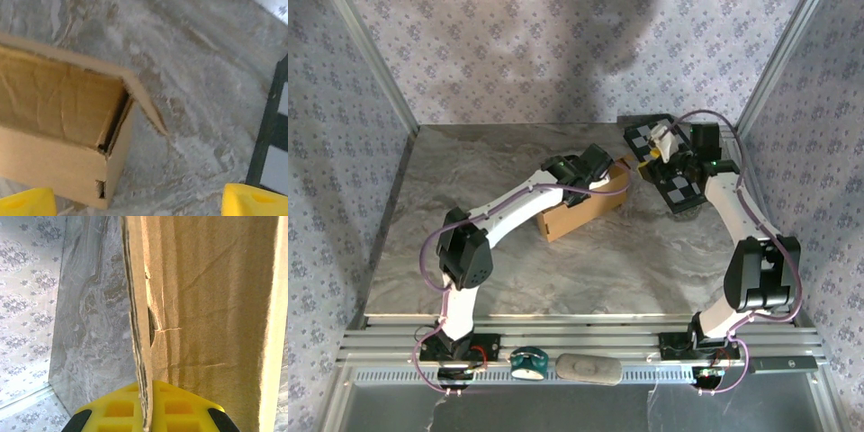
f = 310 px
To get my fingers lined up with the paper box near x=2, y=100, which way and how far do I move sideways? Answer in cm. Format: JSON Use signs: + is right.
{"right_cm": -7.3}
